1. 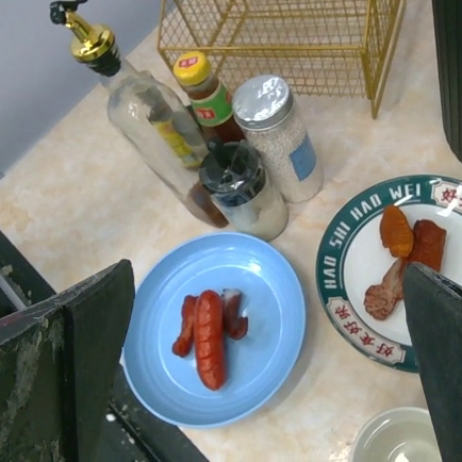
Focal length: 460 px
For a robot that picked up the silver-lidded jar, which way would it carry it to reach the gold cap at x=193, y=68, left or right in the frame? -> Left
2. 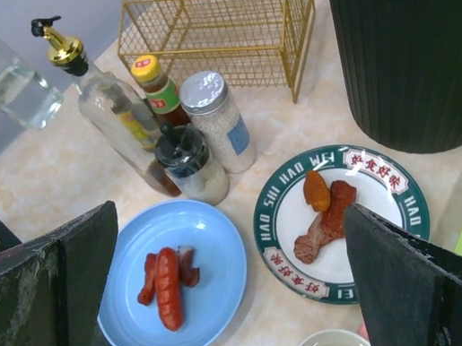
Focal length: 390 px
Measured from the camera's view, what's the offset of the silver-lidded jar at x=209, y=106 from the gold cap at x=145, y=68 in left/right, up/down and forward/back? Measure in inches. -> Right: 2.8 inches, then down: 1.6 inches, then forward: 0.2 inches
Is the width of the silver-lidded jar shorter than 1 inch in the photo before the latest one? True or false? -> False
